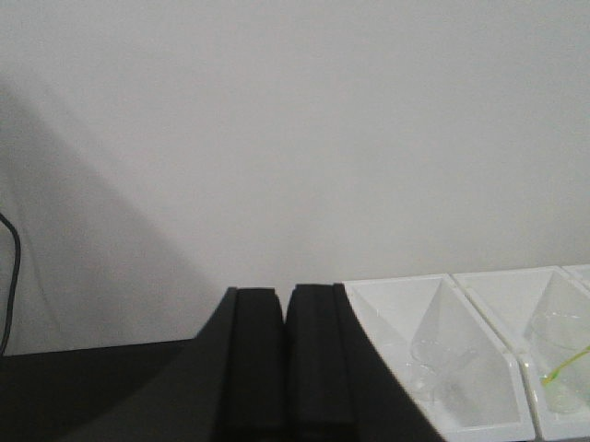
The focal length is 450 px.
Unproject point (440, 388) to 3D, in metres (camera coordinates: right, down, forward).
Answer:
(0.193, 0.238, 0.593)

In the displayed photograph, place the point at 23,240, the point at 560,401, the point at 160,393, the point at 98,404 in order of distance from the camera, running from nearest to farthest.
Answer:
the point at 160,393 < the point at 560,401 < the point at 98,404 < the point at 23,240

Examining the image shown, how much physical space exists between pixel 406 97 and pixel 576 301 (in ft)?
1.17

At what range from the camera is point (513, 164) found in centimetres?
68.7

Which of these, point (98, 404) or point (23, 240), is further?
point (23, 240)

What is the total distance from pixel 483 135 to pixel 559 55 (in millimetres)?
142

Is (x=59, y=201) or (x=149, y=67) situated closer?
(x=149, y=67)

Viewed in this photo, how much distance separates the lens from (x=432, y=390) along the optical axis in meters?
0.59

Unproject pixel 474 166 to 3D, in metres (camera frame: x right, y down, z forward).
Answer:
(0.274, -0.054, 0.683)

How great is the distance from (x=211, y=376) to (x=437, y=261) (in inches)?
27.67

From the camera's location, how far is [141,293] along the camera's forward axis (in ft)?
2.37

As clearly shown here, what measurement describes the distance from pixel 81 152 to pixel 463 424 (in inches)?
23.60

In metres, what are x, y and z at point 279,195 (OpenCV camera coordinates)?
(-0.014, -0.010, 0.681)

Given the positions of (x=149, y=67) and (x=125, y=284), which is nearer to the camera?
(x=149, y=67)

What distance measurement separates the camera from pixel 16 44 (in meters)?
0.59

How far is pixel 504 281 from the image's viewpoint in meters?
0.67

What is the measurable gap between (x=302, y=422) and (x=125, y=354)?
2.403ft

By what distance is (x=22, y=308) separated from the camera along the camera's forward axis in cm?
71.7

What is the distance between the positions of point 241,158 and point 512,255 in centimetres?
45.5

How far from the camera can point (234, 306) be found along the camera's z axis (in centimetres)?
10.5

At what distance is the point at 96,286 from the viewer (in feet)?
2.34

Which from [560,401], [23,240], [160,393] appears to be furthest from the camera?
[23,240]

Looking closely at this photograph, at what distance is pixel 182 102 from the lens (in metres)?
0.63
